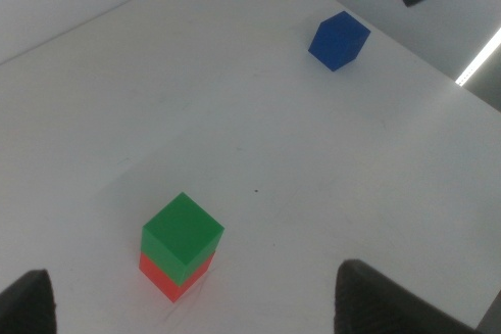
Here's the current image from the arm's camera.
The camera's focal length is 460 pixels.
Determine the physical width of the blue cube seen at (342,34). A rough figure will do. I'd estimate 7 cm.
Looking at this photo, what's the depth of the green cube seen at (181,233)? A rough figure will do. Its depth is about 37 cm.
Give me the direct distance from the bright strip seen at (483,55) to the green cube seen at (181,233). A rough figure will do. Just about 64 cm.
